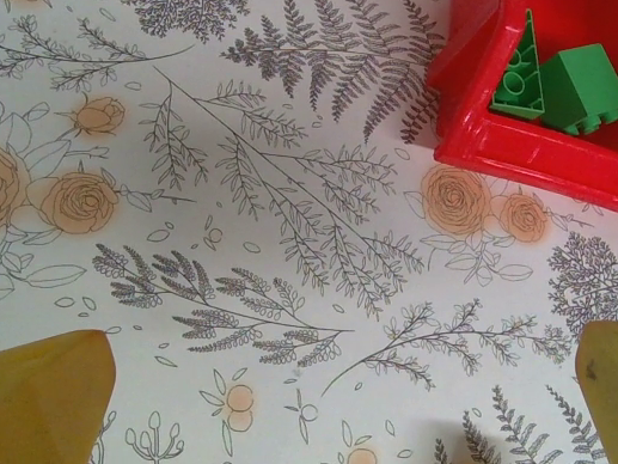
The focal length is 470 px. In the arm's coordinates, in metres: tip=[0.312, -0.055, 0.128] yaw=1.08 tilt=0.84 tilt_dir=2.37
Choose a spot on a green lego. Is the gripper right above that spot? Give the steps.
Green lego: at (585, 95)
Going straight down, the gripper lands at: (264, 348)
Error right in the image ≈ 0.158 m
Error up in the image ≈ 0.123 m
Image right, in the arm's axes = (cos(yaw), sin(yaw)) = (cos(1.08), sin(1.08)) = (0.471, 0.882)
Image up, in the arm's axes = (-sin(yaw), cos(yaw)) = (-0.882, 0.471)
Move = error right · image right + error up · image up = 0.158 · (0.471, 0.882) + 0.123 · (-0.882, 0.471) = (-0.034, 0.197) m
Goal = tip + move = (0.312, -0.055) + (-0.034, 0.197) = (0.278, 0.142) m
Distance to move = √((-0.034)² + 0.197²) = 0.200 m
Lined up (within 0.02 m)? 0.200 ≥ 0.02, so no
